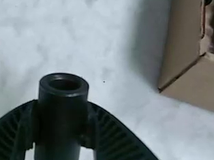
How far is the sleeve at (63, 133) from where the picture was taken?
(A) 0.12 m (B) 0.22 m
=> A
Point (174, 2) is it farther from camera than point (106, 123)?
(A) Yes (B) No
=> A
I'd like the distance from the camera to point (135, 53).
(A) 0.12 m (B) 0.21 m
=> B
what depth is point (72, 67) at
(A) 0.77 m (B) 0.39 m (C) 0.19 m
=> C
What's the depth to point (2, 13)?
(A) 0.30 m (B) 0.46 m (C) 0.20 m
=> C
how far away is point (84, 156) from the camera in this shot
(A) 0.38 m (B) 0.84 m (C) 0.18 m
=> C
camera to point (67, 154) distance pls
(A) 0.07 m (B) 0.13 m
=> B
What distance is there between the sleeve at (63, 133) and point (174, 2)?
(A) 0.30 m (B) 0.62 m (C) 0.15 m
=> C
